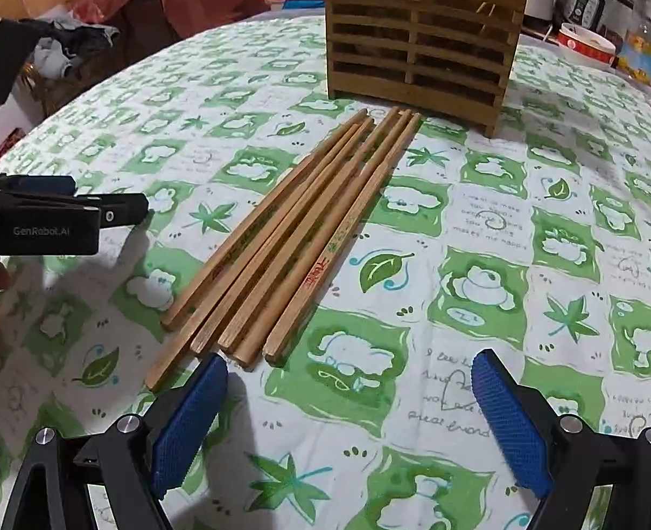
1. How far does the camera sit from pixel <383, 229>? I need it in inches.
6.3 inches
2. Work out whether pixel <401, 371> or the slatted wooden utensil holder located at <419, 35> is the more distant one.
The slatted wooden utensil holder located at <419, 35>
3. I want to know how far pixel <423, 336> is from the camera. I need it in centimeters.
12.4 centimeters
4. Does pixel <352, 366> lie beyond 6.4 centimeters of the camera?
Yes
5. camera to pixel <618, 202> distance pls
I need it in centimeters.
16.1 centimeters
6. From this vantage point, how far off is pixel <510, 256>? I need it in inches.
5.6 inches
